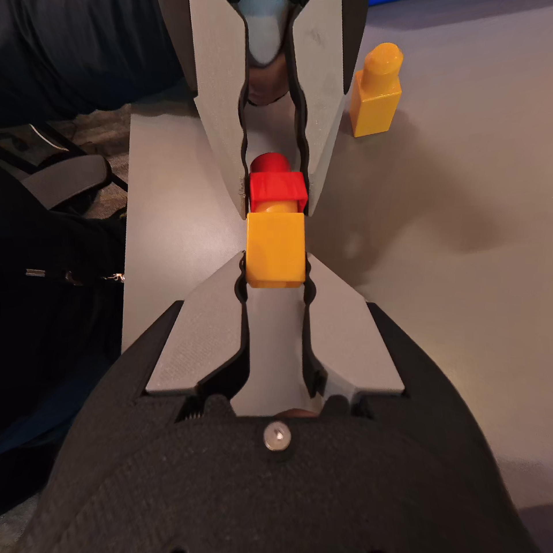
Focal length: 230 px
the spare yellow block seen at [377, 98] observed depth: 0.186 m
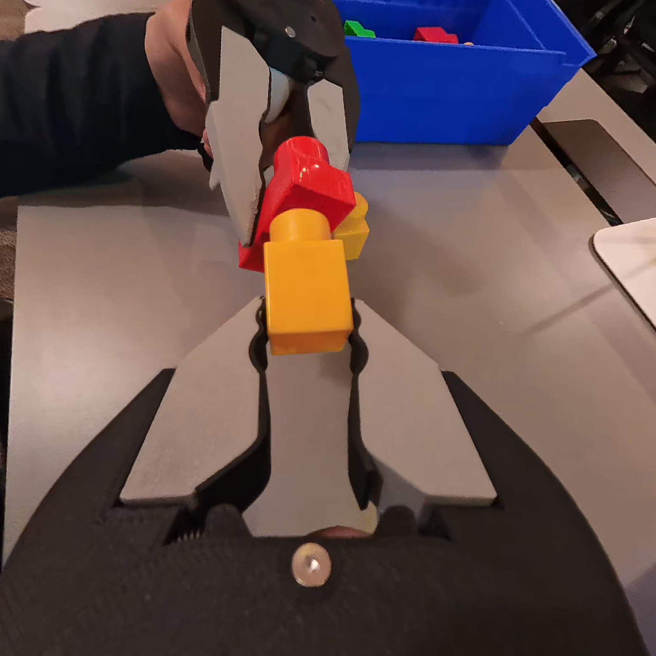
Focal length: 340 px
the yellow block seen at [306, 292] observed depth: 0.123 m
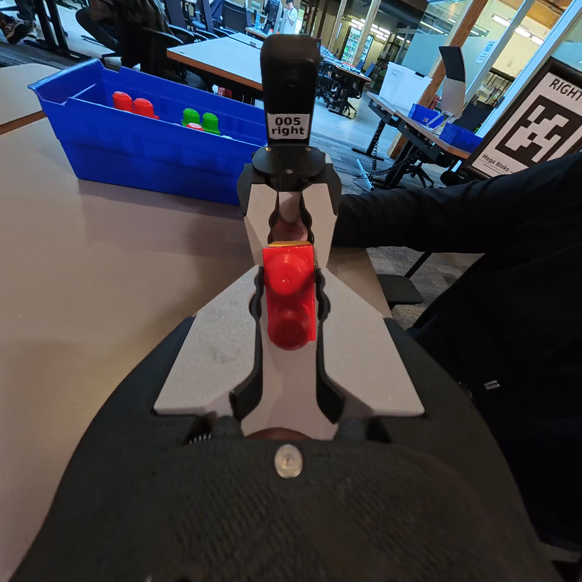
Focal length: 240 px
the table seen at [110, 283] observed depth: 0.247 m
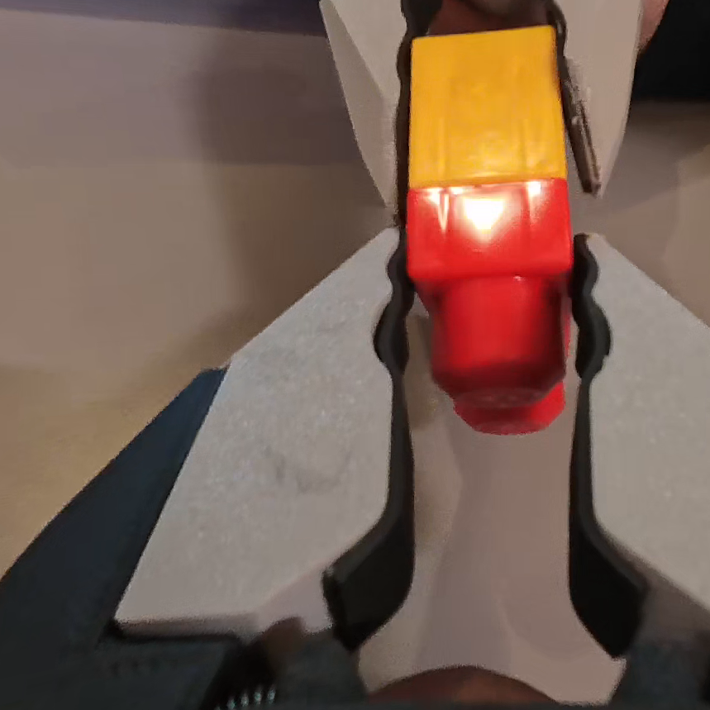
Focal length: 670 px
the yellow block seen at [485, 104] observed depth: 0.126 m
